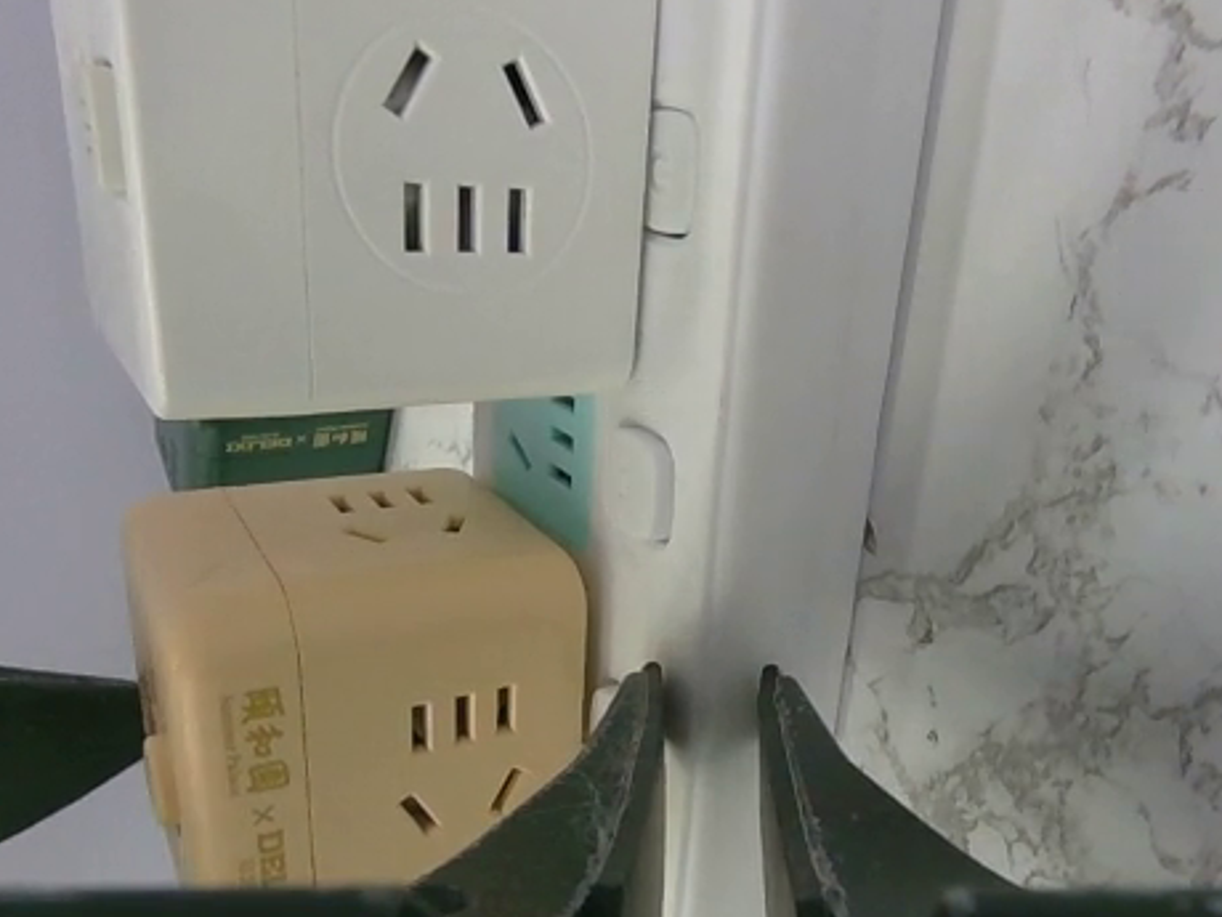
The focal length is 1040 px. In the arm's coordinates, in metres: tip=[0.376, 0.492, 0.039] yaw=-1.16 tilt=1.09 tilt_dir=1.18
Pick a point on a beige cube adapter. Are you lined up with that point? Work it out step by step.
Beige cube adapter: pixel (359, 649)
Where the gripper would land, going straight down: (717, 697)
Error right in the image ≈ -0.023 m
Error up in the image ≈ 0.010 m
Image right, in the arm's axes = (cos(yaw), sin(yaw)) = (cos(-1.16), sin(-1.16)) = (0.399, -0.917)
Image up, in the arm's axes = (-sin(yaw), cos(yaw)) = (0.917, 0.399)
Move = error right · image right + error up · image up = -0.023 · (0.399, -0.917) + 0.010 · (0.917, 0.399) = (0.000, 0.025) m
Goal = tip + move = (0.376, 0.492) + (0.000, 0.025) = (0.376, 0.517) m
Distance to move = √(0.000² + 0.025²) = 0.025 m
Lined up (within 0.02 m)? 0.025 ≥ 0.02, so no
